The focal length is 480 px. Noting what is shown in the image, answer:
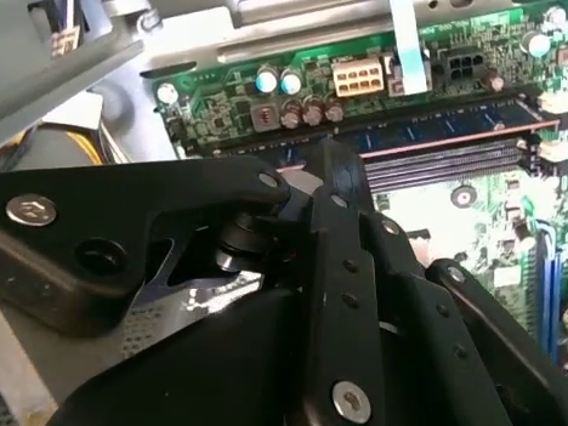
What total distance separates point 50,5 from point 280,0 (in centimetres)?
8.4

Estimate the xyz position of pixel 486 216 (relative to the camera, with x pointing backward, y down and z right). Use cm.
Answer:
(-22.0, 0.2, 9.5)

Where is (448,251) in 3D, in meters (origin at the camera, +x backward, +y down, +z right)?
(-0.232, 0.019, 0.081)

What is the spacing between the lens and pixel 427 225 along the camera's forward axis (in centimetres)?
22.5

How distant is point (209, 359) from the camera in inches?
2.76

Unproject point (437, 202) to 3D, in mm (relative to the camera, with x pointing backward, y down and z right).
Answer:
(-218, -5, 71)

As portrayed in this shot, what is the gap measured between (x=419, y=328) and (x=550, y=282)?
0.586 ft

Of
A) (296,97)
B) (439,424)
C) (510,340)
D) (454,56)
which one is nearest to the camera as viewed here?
(439,424)

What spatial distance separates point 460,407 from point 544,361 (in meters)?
0.037

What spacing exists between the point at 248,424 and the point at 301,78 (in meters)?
0.151

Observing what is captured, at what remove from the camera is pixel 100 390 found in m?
0.060

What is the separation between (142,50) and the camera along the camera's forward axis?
187mm

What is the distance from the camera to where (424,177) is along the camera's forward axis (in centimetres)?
20.6

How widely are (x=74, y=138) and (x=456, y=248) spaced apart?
183mm

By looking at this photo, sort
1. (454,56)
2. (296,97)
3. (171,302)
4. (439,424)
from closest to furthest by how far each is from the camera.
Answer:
(439,424) < (454,56) < (296,97) < (171,302)

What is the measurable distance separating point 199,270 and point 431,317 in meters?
0.049

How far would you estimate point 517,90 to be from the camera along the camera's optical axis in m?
0.184

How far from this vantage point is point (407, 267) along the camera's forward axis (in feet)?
0.349

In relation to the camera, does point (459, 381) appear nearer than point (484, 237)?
Yes

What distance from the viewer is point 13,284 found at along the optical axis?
0.067 metres

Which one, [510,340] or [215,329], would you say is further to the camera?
[510,340]

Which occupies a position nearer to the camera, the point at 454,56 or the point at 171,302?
the point at 454,56

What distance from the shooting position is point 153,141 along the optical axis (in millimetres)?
223
